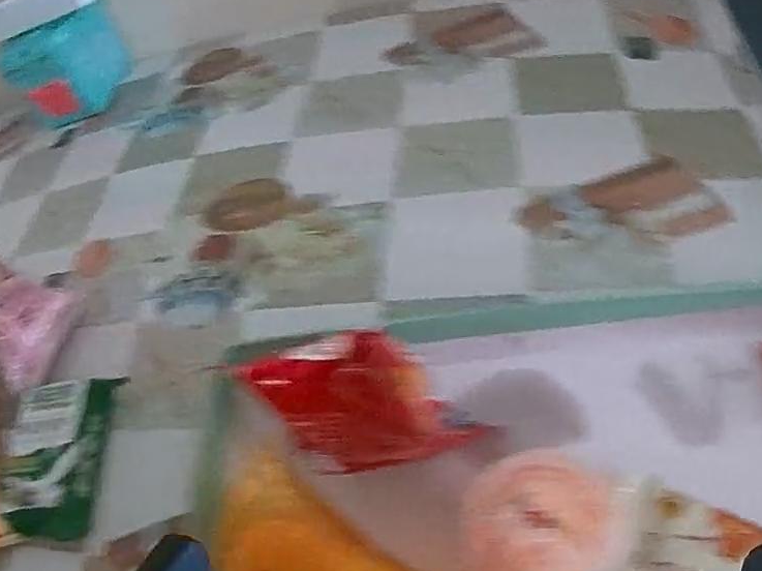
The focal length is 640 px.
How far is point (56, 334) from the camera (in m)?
0.281
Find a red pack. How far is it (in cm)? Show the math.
Position in the image: (353, 397)
Edge pixels: (338, 334), (385, 466)
Apparent size = sqrt((385 - 338)^2 + (466 - 334)^2) = 140 px
True size ≈ 4.6 cm
Depth = focal length * true size / apparent size = 640 * 4.6 / 140 = 21.0 cm
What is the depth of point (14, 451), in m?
0.240
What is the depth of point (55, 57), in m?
0.359
